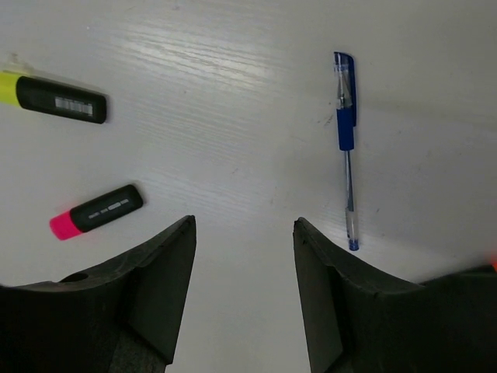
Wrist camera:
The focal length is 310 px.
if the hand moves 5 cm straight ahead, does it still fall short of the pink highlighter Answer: yep
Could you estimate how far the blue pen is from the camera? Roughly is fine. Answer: 20 cm
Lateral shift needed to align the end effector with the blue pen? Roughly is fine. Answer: right 6 cm
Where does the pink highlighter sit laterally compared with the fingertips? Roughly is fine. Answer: left 13 cm
